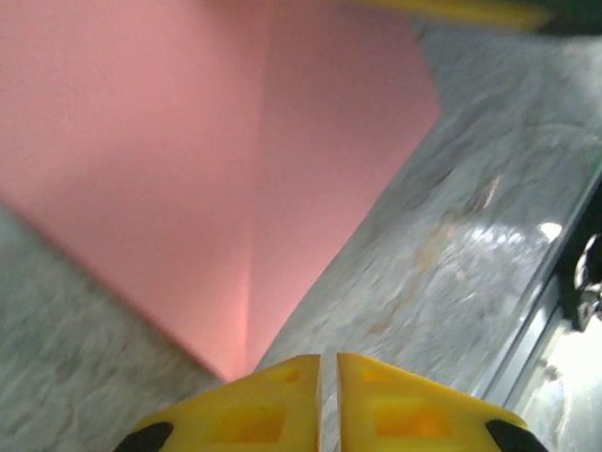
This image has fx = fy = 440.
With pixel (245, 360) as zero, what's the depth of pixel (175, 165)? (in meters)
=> About -0.022 m
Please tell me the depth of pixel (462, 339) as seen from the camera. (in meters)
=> About 0.181 m
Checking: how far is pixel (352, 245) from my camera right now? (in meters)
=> About 0.123 m
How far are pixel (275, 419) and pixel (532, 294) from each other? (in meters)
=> About 0.198 m
